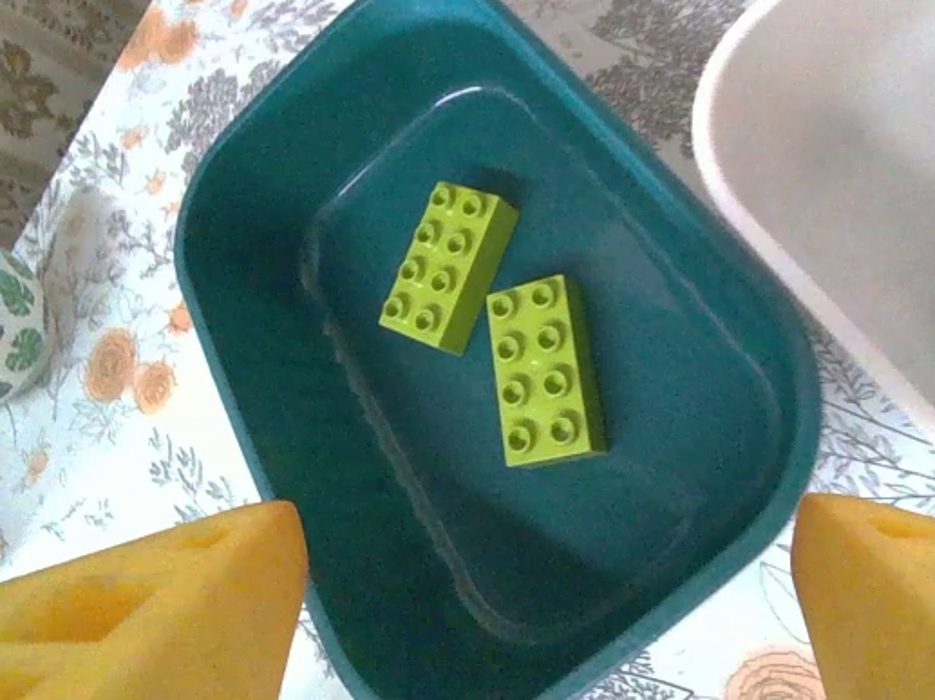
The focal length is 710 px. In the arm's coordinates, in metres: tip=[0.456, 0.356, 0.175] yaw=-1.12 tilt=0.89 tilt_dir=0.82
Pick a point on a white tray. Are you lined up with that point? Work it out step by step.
White tray: at (897, 69)
Going straight down, the gripper lands at: (736, 536)
Error right in the picture ≈ 0.072 m
Error up in the picture ≈ 0.151 m
Picture right, in the arm's axes = (cos(yaw), sin(yaw)) = (cos(-1.12), sin(-1.12)) = (0.436, -0.900)
Picture up, in the arm's axes = (-sin(yaw), cos(yaw)) = (0.900, 0.436)
Move = error right · picture right + error up · picture up = 0.072 · (0.436, -0.900) + 0.151 · (0.900, 0.436) = (0.167, 0.001) m
Target = tip + move = (0.456, 0.356) + (0.167, 0.001) = (0.623, 0.357) m
Length of the move = √(0.167² + 0.001²) = 0.167 m
Lined up (within 0.02 m)? 0.167 ≥ 0.02, so no
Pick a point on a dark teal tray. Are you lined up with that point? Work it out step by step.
Dark teal tray: at (266, 377)
Going straight down, the gripper lands at: (736, 536)
Error right in the picture ≈ -0.160 m
Error up in the picture ≈ 0.059 m
Picture right, in the arm's axes = (cos(yaw), sin(yaw)) = (cos(-1.12), sin(-1.12)) = (0.436, -0.900)
Picture up, in the arm's axes = (-sin(yaw), cos(yaw)) = (0.900, 0.436)
Move = error right · picture right + error up · picture up = -0.160 · (0.436, -0.900) + 0.059 · (0.900, 0.436) = (-0.017, 0.170) m
Target = tip + move = (0.456, 0.356) + (-0.017, 0.170) = (0.439, 0.526) m
Length of the move = √((-0.017)² + 0.170²) = 0.171 m
Lined up (within 0.02 m)? 0.171 ≥ 0.02, so no
